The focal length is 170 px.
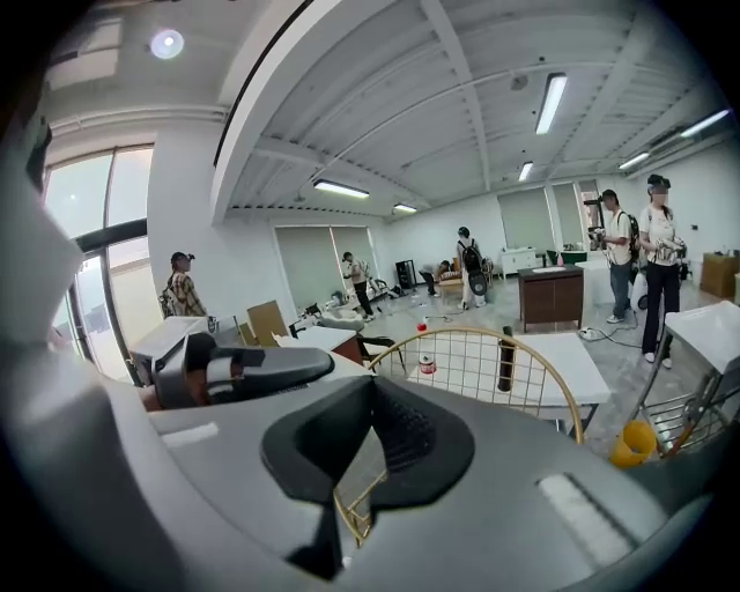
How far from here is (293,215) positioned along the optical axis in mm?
3695

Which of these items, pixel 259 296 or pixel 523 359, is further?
pixel 259 296

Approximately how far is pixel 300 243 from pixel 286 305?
1.537 meters

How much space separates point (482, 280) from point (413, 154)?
101.29 inches

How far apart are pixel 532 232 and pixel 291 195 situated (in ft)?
19.907

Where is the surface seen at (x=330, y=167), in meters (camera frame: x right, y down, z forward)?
(-0.630, -1.796, 2.170)

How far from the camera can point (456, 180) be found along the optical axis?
371.1 centimetres

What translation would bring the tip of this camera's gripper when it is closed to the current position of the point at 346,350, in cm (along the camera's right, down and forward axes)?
(-19.3, 38.5, 111.9)

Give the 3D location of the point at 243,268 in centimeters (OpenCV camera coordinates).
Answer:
(-253.5, -43.5, 291.7)

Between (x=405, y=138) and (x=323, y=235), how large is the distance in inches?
124.99

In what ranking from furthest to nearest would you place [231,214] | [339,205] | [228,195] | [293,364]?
[339,205] → [231,214] → [228,195] → [293,364]

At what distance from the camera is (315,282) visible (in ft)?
13.890

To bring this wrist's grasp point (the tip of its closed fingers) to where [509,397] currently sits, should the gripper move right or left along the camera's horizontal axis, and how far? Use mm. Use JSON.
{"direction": "right", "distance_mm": 384}

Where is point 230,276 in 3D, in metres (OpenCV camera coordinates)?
(-2.675, -0.266, 2.719)

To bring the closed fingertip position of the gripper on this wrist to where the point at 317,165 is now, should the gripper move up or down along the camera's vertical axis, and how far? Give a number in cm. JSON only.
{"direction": "up", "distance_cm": 171.6}

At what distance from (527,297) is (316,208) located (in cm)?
454.7

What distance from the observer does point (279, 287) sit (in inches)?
137.16

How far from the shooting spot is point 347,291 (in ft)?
16.557

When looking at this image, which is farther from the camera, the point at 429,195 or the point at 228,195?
the point at 429,195

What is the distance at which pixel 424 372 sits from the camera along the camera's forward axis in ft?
1.954

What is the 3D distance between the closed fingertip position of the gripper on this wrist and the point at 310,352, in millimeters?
64

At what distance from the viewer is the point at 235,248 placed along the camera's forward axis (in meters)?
2.800

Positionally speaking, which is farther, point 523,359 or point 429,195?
point 429,195

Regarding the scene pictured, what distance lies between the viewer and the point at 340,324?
10.276 feet

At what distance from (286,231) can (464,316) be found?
162.95 inches

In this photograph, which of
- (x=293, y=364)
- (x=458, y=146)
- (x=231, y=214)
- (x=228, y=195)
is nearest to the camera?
(x=293, y=364)

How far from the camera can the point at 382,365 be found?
6.870ft
